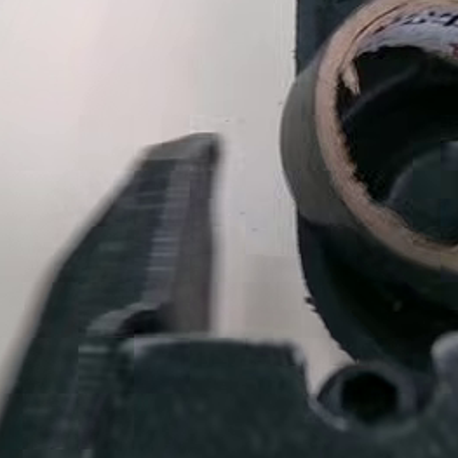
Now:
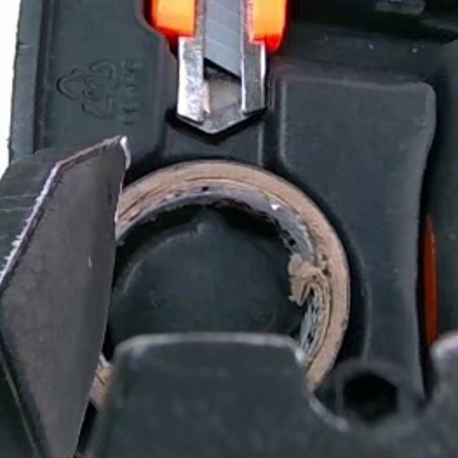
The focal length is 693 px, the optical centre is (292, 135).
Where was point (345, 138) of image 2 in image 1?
out of view
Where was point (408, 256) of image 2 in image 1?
out of view
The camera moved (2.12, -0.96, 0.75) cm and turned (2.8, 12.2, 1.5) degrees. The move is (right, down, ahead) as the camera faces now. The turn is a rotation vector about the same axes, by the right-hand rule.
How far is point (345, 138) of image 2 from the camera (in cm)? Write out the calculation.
Match in image 1: out of view, so can't triangulate
Estimated depth ~ 13.8 cm
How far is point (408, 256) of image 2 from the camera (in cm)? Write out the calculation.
Match in image 1: out of view, so can't triangulate
Estimated depth ~ 13.2 cm
